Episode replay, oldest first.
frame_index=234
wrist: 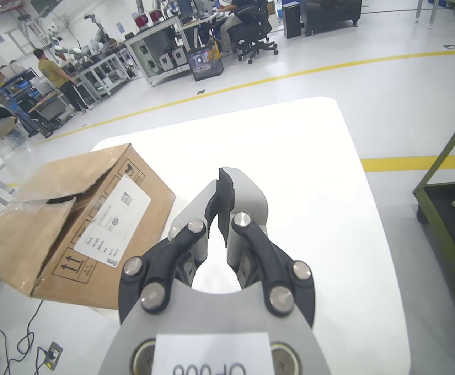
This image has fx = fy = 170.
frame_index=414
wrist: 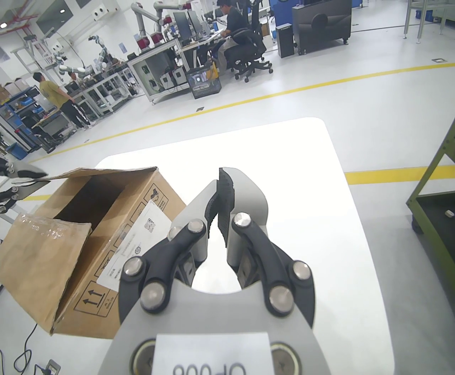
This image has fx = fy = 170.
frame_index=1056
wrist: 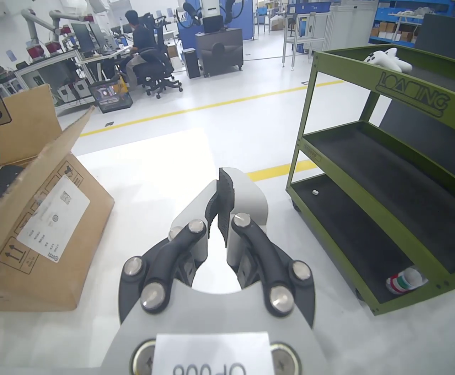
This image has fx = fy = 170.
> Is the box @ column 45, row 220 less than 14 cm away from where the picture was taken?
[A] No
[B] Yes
A
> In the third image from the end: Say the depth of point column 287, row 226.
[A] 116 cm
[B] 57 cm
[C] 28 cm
C
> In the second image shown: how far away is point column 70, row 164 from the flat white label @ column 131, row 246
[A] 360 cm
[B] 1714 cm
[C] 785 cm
A
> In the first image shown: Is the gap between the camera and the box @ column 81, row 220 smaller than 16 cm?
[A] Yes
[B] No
B
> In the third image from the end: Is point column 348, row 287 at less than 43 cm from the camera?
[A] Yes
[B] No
A
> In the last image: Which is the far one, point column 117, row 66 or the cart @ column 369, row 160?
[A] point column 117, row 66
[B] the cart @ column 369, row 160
A
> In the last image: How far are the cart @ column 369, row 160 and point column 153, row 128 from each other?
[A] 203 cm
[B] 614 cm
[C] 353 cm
A
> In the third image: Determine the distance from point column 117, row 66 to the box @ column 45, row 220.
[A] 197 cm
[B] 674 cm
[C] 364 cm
C
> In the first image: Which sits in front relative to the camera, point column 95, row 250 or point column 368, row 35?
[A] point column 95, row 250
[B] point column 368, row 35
A
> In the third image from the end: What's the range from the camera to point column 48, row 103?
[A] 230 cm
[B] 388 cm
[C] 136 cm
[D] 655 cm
B
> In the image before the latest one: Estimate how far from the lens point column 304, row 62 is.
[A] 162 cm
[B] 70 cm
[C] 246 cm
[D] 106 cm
C
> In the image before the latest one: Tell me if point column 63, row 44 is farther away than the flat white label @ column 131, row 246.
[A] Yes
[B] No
A
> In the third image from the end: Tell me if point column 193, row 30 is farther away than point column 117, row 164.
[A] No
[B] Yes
B
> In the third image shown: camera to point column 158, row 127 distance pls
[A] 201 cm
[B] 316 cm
A
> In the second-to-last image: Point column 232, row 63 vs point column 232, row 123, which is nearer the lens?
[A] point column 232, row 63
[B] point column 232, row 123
B
